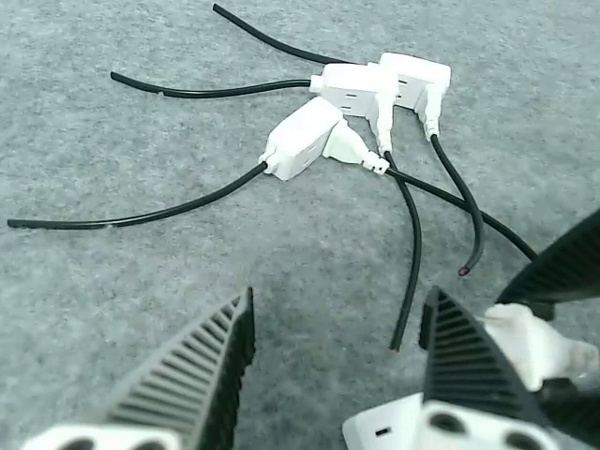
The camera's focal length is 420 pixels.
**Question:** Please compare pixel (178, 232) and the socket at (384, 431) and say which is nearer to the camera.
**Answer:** Looks like the socket at (384, 431).

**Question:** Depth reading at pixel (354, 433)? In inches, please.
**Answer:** 6.3 in.

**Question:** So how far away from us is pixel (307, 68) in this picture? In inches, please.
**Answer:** Approximately 12.4 in.

